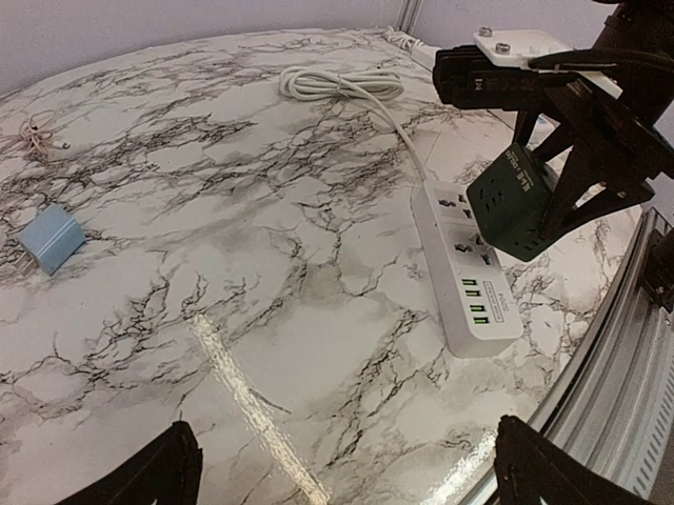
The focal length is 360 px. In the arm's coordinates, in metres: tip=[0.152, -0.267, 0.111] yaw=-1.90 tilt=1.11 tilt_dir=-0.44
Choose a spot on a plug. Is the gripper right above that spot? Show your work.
Plug: at (513, 201)
Spot straight below the gripper: (304, 471)
Error right in the picture ≈ 0.111 m
Error up in the picture ≈ 0.139 m
Picture right, in the arm's axes = (cos(yaw), sin(yaw)) = (cos(-1.90), sin(-1.90)) = (-0.323, -0.946)
Picture up, in the arm's axes = (-sin(yaw), cos(yaw)) = (0.946, -0.323)
Move = error right × picture right + error up × picture up = 0.111 × (-0.323, -0.946) + 0.139 × (0.946, -0.323) = (0.096, -0.150) m
Goal = tip + move = (0.152, -0.267) + (0.096, -0.150) = (0.248, -0.417) m
Distance to move = √(0.096² + (-0.150)²) = 0.178 m
Lined up (within 0.02 m)? 0.178 ≥ 0.02, so no
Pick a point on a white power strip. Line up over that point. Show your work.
White power strip: at (463, 276)
Spot straight below the gripper: (304, 471)
Error right in the picture ≈ 0.104 m
Error up in the picture ≈ 0.128 m
Picture right, in the arm's axes = (cos(yaw), sin(yaw)) = (cos(-1.90), sin(-1.90)) = (-0.323, -0.946)
Picture up, in the arm's axes = (-sin(yaw), cos(yaw)) = (0.946, -0.323)
Move = error right × picture right + error up × picture up = 0.104 × (-0.323, -0.946) + 0.128 × (0.946, -0.323) = (0.087, -0.140) m
Goal = tip + move = (0.152, -0.267) + (0.087, -0.140) = (0.239, -0.407) m
Distance to move = √(0.087² + (-0.140)²) = 0.165 m
Lined up to begin with (within 0.02 m)? 0.165 ≥ 0.02, so no
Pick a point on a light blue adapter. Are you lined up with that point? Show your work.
Light blue adapter: at (52, 240)
Spot straight below the gripper: (304, 471)
Error right in the picture ≈ -0.196 m
Error up in the picture ≈ 0.117 m
Picture right, in the arm's axes = (cos(yaw), sin(yaw)) = (cos(-1.90), sin(-1.90)) = (-0.323, -0.946)
Picture up, in the arm's axes = (-sin(yaw), cos(yaw)) = (0.946, -0.323)
Move = error right × picture right + error up × picture up = -0.196 × (-0.323, -0.946) + 0.117 × (0.946, -0.323) = (0.174, 0.148) m
Goal = tip + move = (0.152, -0.267) + (0.174, 0.148) = (0.326, -0.119) m
Distance to move = √(0.174² + 0.148²) = 0.228 m
Lined up (within 0.02 m)? 0.228 ≥ 0.02, so no
